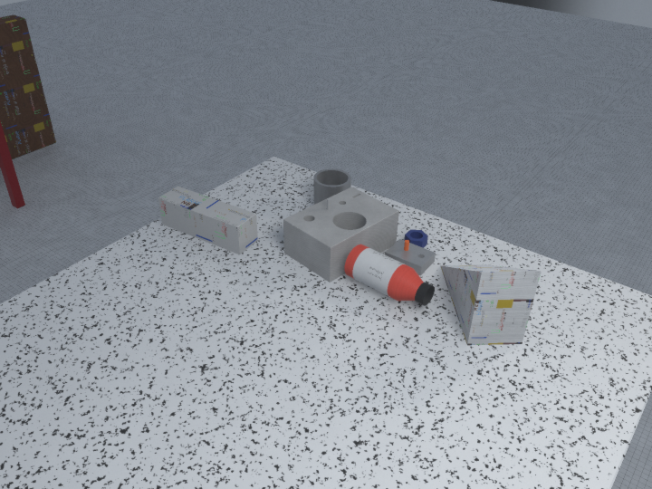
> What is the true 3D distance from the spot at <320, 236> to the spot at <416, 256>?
15.4 centimeters
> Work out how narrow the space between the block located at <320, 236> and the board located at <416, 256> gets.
1.0 centimeters
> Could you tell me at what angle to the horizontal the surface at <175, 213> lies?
90°
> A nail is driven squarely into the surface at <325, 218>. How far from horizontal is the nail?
90°
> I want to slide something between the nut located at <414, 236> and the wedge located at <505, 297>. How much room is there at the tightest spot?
4.7 centimeters
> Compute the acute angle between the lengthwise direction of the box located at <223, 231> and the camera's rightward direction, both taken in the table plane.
31°
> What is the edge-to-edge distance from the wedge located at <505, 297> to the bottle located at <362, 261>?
3.0 centimeters
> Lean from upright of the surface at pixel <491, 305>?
0°
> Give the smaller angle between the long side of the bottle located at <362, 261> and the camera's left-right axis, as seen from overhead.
40°
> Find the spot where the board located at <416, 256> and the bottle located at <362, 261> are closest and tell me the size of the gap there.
3.1 centimeters
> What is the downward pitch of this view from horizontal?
35°
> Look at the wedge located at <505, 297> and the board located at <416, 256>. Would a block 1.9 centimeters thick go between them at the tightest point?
No
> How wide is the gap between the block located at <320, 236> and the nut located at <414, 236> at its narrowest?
1.3 centimeters
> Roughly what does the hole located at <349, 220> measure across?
5.1 centimeters
